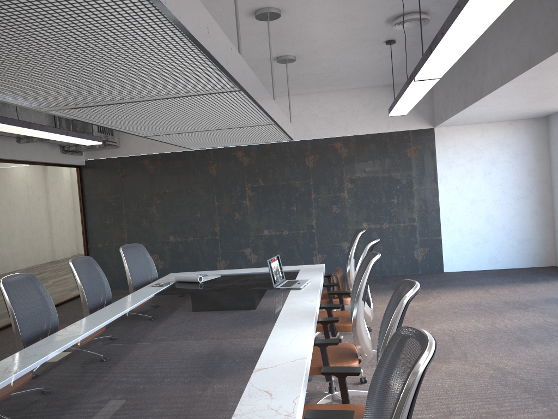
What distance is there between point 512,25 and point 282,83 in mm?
3775

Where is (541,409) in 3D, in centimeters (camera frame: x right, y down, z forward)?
(182, 139, 335)

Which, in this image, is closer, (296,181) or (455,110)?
(455,110)

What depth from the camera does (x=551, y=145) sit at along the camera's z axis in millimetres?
8112

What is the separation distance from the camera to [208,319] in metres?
3.58

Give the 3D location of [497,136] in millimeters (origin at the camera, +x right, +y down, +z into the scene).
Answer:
(3764, -1251, 8313)

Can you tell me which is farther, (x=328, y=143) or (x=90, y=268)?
(x=328, y=143)

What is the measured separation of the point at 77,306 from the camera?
8106 mm

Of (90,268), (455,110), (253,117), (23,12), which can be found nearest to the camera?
(23,12)

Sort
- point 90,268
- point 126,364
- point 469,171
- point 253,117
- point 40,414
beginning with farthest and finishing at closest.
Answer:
point 469,171, point 90,268, point 253,117, point 126,364, point 40,414

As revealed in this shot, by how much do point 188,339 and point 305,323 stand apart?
30.4 inches

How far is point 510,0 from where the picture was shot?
226cm

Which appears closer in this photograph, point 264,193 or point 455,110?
point 455,110

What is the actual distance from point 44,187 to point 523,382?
295 inches

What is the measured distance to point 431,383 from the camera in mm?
3928

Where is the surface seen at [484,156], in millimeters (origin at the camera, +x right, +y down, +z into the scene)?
(3556, -918, 8353)

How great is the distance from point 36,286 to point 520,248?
7571 millimetres

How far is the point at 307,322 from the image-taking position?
129 inches

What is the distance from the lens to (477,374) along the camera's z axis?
4.03 meters

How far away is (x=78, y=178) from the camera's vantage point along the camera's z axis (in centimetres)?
920

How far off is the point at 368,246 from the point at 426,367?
2.78 m

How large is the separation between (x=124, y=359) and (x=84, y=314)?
193cm

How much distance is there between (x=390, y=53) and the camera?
584cm
